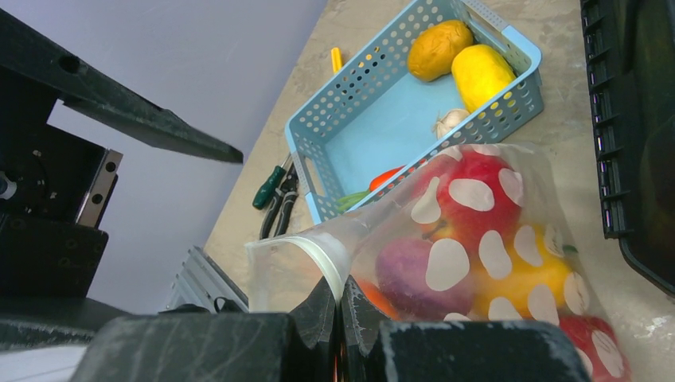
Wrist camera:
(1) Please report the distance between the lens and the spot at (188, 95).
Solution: About 64.2 cm from the camera.
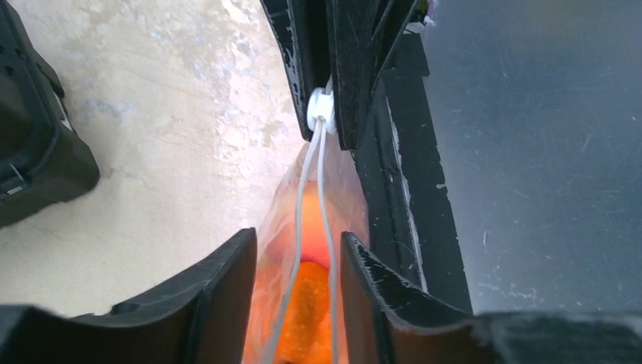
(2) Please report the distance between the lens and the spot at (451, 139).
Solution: About 43.7 cm from the camera.
